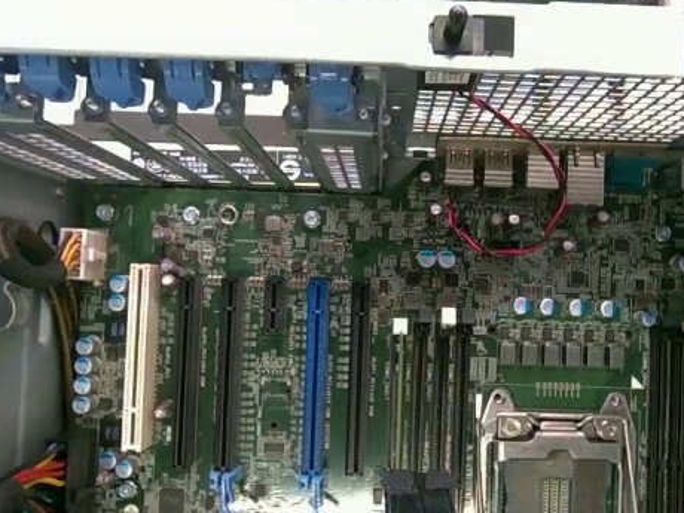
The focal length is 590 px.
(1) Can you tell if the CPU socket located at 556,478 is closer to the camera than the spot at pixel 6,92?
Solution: nope
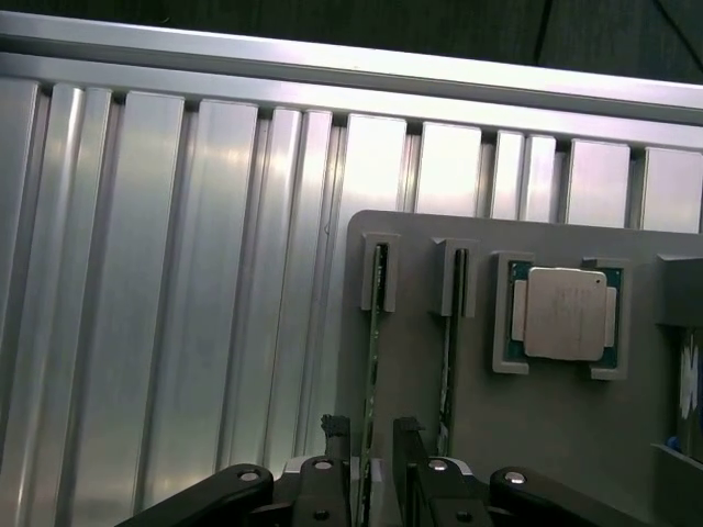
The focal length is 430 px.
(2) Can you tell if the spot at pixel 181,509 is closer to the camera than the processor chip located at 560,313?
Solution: yep
